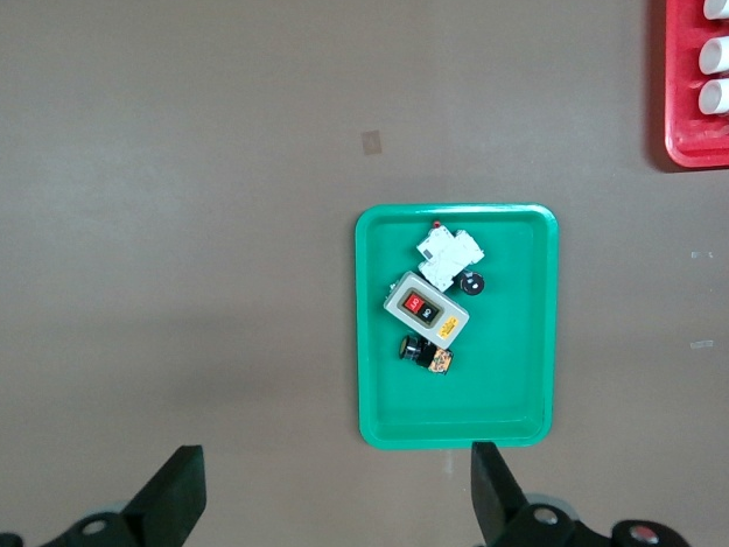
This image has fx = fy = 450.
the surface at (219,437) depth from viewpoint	64.1 cm
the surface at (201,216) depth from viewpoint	60.7 cm
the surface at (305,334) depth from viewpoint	62.4 cm
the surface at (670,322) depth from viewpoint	62.1 cm
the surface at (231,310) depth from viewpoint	62.1 cm
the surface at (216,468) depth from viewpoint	64.7 cm
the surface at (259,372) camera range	63.1 cm
